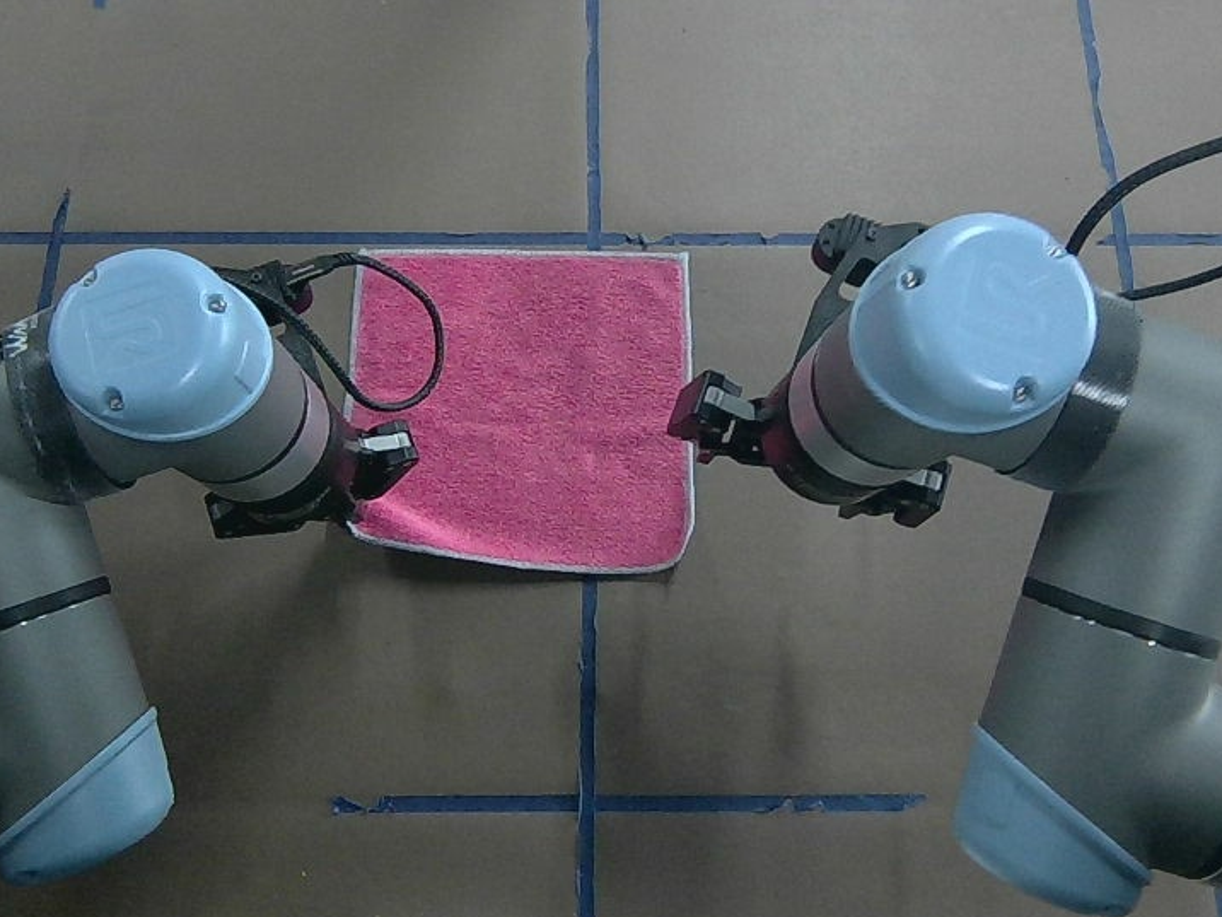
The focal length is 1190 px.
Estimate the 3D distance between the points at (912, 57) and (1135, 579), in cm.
62.3
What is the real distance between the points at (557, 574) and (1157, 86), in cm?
60.8
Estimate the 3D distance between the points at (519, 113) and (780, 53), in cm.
21.6
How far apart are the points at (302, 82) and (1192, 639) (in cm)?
75.7
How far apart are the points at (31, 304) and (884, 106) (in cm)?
66.1
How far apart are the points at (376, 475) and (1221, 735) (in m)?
0.47
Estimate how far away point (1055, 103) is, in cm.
94.3
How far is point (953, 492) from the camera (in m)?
0.83
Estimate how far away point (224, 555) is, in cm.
81.2
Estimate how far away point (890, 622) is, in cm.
79.6
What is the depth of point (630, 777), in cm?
76.1
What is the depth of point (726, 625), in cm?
79.5
